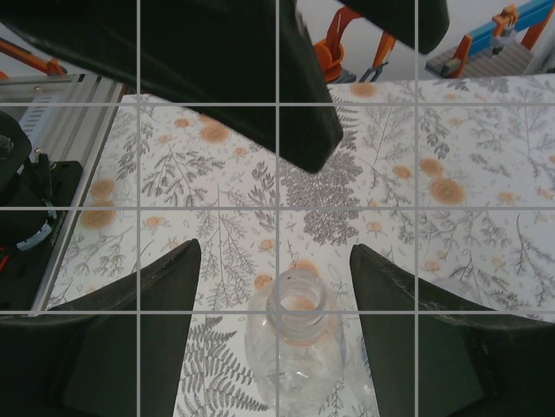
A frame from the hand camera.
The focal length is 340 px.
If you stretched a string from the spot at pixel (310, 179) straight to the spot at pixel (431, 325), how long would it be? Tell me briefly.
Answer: Around 34.9 cm.
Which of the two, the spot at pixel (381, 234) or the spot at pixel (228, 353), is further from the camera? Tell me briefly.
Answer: The spot at pixel (381, 234) is deeper.
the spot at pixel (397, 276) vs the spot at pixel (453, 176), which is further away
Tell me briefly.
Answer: That would be the spot at pixel (453, 176).
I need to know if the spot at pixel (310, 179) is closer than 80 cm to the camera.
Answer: yes
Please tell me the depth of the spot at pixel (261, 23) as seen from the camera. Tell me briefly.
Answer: Around 6.2 cm.
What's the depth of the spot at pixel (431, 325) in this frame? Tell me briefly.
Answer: I'd say 7.2 cm.
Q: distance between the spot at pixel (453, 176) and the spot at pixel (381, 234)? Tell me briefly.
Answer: Approximately 13.2 cm.
